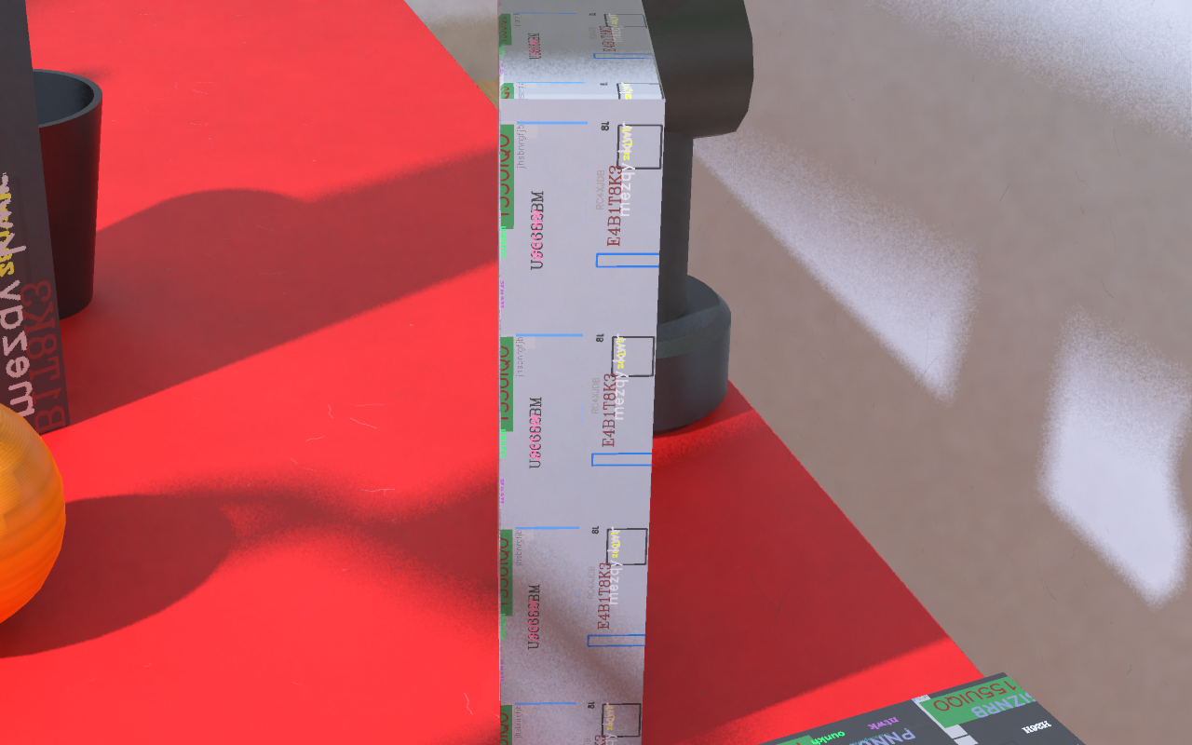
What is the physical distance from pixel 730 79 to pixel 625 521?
0.650ft

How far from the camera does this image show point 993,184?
126.3 centimetres

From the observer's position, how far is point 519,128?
1.508 feet

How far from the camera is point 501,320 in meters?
0.48

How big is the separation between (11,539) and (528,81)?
0.20m

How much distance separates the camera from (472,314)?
779 mm

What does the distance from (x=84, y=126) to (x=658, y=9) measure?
0.734 ft

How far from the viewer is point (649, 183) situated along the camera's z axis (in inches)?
18.40

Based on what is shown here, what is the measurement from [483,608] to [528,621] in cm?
8.3

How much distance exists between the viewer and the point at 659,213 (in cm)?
47.1

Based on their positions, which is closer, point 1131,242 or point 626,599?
point 626,599

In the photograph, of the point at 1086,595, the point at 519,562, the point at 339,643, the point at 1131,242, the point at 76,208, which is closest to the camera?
the point at 519,562

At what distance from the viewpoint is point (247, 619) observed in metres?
0.59

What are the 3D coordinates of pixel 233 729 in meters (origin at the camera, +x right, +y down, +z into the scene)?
(-0.096, 0.094, 0.547)

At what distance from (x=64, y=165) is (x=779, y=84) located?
893mm

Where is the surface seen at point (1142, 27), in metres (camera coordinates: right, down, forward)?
(0.287, -0.181, 1.089)

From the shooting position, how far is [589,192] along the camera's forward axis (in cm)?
46.8

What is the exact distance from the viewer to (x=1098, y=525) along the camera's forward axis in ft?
3.92

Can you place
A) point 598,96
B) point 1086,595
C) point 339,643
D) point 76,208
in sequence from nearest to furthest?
point 598,96, point 339,643, point 76,208, point 1086,595

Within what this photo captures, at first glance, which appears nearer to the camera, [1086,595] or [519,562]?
[519,562]

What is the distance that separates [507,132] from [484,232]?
39.0cm

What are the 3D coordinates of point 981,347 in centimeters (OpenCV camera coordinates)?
(24.3, -1.6, 130.5)

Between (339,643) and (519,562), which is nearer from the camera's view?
(519,562)
